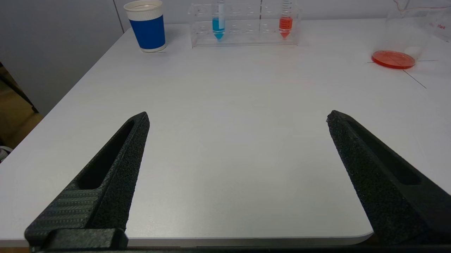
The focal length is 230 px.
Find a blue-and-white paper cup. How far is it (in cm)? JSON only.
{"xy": [150, 24], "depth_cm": 45.9}
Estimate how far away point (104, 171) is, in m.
0.08
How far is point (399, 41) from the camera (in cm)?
41.4
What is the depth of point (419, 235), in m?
0.06
